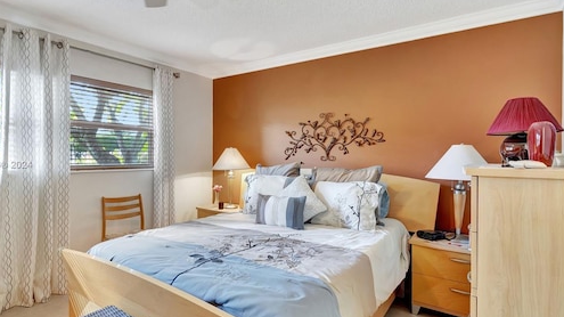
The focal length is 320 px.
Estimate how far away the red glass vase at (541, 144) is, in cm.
135.6
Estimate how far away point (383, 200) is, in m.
2.74
